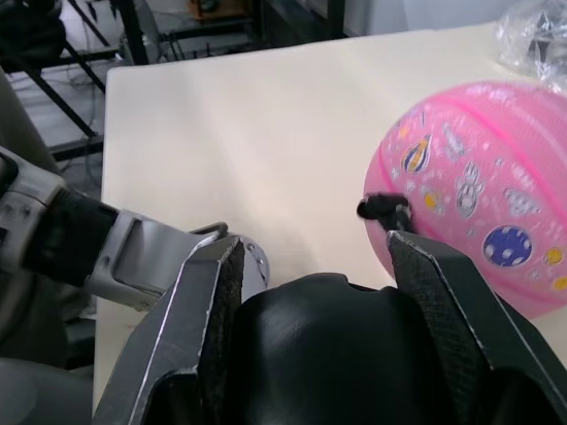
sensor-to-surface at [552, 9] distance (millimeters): 632
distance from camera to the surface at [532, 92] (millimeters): 257
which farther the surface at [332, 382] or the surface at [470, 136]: surface at [470, 136]
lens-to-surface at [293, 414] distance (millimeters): 64
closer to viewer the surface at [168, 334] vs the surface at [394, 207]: surface at [168, 334]
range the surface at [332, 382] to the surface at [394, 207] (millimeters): 182
